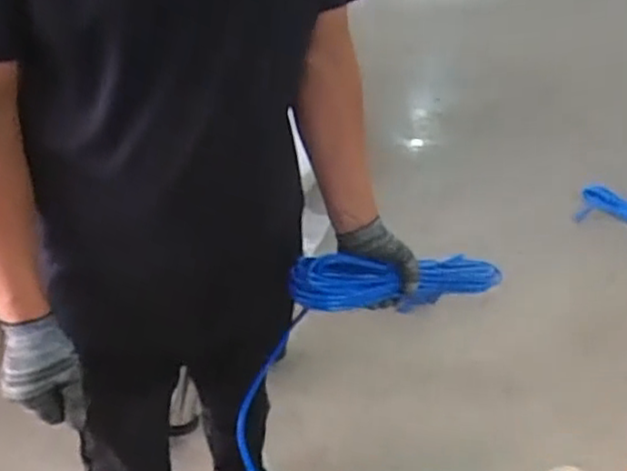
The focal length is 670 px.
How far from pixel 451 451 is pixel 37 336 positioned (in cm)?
112.0

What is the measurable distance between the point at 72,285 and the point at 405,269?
428 mm

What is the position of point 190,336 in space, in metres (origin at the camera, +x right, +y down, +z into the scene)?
(-0.174, 0.143, 0.951)

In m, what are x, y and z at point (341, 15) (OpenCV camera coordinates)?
(0.032, -0.251, 0.761)

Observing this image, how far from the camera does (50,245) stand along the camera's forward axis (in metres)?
0.75

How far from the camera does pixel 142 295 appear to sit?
910mm

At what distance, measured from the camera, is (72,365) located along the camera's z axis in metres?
0.71

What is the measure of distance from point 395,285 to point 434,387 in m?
0.78

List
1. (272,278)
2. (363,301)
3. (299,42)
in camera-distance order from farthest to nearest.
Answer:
1. (272,278)
2. (363,301)
3. (299,42)

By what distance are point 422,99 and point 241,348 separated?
188.9cm

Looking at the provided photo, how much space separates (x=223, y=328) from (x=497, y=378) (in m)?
0.91

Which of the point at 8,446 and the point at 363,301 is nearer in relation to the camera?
the point at 363,301

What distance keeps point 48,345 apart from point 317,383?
0.93 metres

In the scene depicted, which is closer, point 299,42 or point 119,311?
point 299,42

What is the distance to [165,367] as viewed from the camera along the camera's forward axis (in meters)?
0.94

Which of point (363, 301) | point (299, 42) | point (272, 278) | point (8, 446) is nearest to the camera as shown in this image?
point (299, 42)

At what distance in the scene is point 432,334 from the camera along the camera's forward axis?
1.63 meters

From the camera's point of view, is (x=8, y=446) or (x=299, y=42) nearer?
(x=299, y=42)

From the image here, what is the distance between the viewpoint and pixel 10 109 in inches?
25.37

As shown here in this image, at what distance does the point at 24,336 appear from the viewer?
703 millimetres

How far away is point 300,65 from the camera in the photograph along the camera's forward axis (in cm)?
81.5

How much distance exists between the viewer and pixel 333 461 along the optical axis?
1.49 m

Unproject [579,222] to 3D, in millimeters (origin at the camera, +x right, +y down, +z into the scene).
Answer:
(794, -40, 2008)
